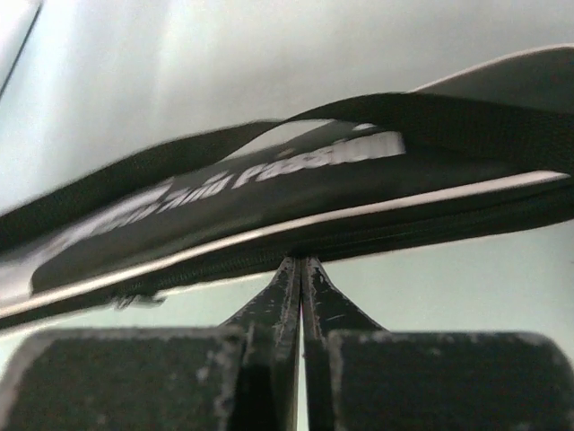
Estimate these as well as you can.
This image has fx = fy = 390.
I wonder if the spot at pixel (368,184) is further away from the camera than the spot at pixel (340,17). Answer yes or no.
No

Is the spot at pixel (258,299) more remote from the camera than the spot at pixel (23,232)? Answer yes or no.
No

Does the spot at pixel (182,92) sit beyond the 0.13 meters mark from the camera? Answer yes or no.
Yes

